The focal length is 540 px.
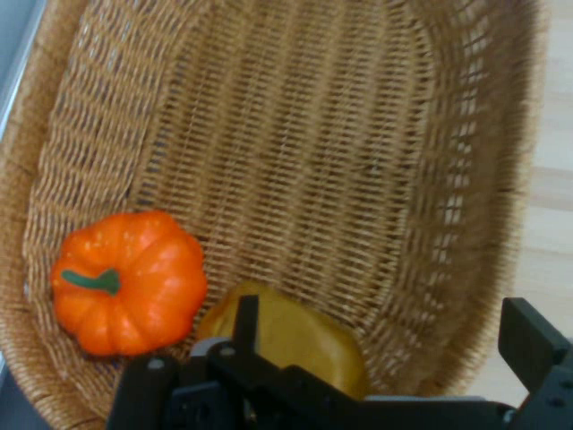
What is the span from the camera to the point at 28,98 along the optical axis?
0.999 ft

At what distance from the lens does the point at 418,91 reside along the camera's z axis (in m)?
0.329

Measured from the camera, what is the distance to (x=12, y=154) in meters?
0.296

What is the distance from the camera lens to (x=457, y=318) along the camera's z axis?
26.1 centimetres

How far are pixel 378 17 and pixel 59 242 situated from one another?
0.783 feet

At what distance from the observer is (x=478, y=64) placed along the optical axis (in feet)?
0.991

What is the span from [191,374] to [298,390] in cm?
2.9

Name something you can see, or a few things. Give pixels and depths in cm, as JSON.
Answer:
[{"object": "small orange pumpkin", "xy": [130, 279], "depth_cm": 28.0}, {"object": "yellow vegetable", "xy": [300, 336], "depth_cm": 26.3}]

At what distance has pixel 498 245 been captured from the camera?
0.793ft

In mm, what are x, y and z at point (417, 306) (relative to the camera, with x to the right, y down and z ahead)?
(71, 51, 297)

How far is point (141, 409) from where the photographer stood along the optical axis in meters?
0.106

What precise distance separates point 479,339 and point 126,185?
0.227m

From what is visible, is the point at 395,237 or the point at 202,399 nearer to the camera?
the point at 202,399

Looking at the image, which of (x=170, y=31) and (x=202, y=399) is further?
(x=170, y=31)

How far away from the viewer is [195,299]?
0.292 meters

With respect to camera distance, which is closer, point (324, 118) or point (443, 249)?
point (443, 249)

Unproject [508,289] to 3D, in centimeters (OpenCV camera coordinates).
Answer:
(9.5, 3.3, 23.5)

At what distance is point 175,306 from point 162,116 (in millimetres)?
134
